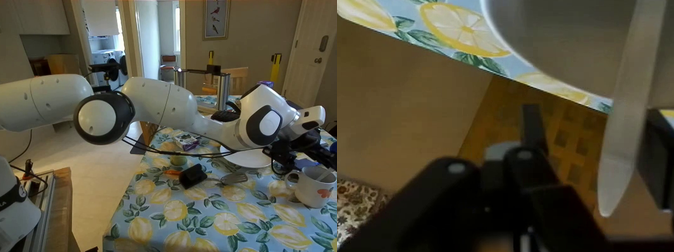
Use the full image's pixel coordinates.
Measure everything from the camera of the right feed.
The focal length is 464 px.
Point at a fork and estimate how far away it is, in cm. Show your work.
Location: (635, 84)
Opposite edges: (617, 75), (651, 82)
Apparent size = sqrt((651 - 617)**2 + (82 - 75)**2) = 35 px
Physical size ~ 1.0 cm
Depth = focal length * physical size / apparent size = 464 * 1.0 / 35 = 13.3 cm
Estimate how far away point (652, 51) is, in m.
0.140
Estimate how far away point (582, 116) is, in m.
1.071
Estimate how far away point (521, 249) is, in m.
0.108
